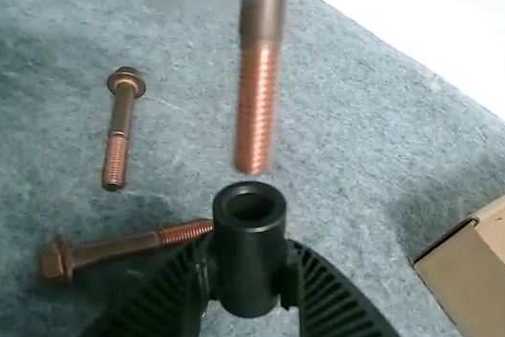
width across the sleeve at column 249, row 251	2 cm
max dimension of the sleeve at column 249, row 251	4 cm
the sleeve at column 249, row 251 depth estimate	11 cm
